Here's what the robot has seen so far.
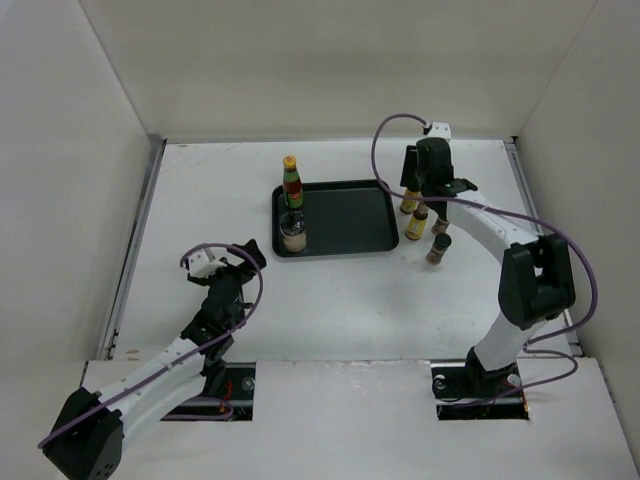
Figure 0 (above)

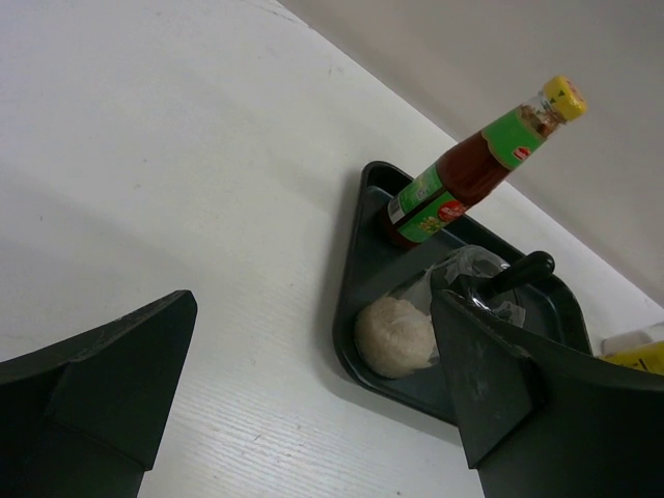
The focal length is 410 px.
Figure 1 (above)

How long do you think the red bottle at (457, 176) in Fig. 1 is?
18.5 cm

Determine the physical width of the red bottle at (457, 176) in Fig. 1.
4.5 cm

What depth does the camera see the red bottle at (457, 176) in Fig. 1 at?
33.3 cm

